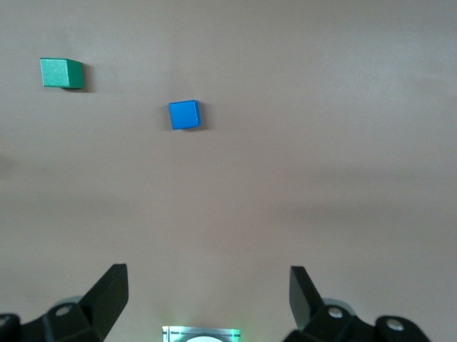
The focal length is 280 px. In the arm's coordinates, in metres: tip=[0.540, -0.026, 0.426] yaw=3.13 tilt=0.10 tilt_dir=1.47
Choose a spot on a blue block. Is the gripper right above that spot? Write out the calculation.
Blue block: at (184, 113)
Spot straight below the gripper: (224, 156)
Error right in the image ≈ -0.072 m
Error up in the image ≈ 0.089 m
Image right, in the arm's axes = (cos(yaw), sin(yaw)) = (cos(3.13), sin(3.13)) = (-1.000, 0.012)
Image up, in the arm's axes = (-sin(yaw), cos(yaw)) = (-0.012, -1.000)
Move = error right × image right + error up × image up = -0.072 × (-1.000, 0.012) + 0.089 × (-0.012, -1.000) = (0.071, -0.090) m
Goal = tip + move = (0.540, -0.026) + (0.071, -0.090) = (0.611, -0.116) m
Distance to move = √(0.071² + (-0.090)²) = 0.115 m
Lined up (within 0.02 m)? 0.115 ≥ 0.02, so no
